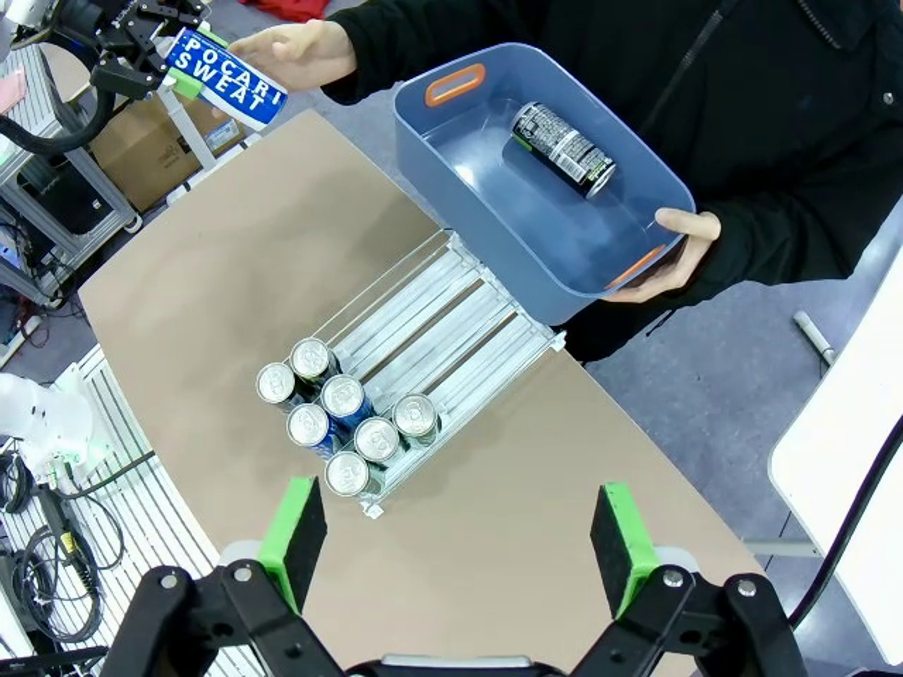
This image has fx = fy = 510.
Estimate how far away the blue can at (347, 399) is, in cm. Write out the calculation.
Real size: about 4.9 cm
Edge pixels: (330, 413), (362, 388)
Size in pixels = sqrt((362 - 330)^2 + (413 - 388)^2) = 41 px
Distance from the camera = focal length * real size / size in pixels = 510 * 4.9 / 41 = 61.0 cm
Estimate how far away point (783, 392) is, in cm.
167.8
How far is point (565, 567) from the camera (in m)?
0.66
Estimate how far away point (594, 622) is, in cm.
63.0
